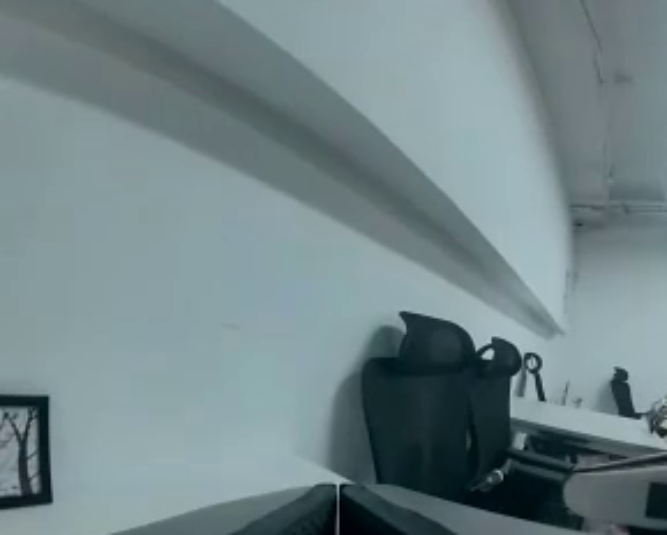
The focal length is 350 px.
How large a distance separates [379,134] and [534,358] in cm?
271.7

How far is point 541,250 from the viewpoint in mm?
2155

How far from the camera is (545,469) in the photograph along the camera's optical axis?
960 mm

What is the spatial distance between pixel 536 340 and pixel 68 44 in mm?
3694

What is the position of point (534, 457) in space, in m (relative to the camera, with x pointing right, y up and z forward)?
(0.711, -0.652, 1.007)

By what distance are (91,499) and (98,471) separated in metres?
0.044

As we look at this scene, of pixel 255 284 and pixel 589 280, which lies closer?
pixel 255 284

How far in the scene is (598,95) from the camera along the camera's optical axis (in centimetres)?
223.0

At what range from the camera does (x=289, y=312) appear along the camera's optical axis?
2.385 ft

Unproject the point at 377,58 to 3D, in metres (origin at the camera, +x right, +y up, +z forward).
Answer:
(0.091, 0.443, 0.690)

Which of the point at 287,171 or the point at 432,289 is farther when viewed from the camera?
the point at 432,289

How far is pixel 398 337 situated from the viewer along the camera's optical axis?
3.495 feet

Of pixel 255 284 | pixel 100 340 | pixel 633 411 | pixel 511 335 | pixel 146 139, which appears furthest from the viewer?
pixel 633 411

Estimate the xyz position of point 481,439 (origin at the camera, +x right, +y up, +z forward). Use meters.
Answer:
(0.588, -0.668, 1.205)

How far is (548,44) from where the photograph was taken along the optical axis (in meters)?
1.966

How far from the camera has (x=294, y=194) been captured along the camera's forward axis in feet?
2.430

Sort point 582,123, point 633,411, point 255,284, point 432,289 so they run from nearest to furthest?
point 255,284, point 432,289, point 582,123, point 633,411

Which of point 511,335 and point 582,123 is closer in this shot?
point 511,335

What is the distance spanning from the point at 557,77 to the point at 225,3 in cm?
275.1

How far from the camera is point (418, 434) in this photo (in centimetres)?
90.1

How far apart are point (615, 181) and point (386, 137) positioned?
3.862 metres

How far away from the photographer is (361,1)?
65.0cm

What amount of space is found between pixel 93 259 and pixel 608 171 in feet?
13.801
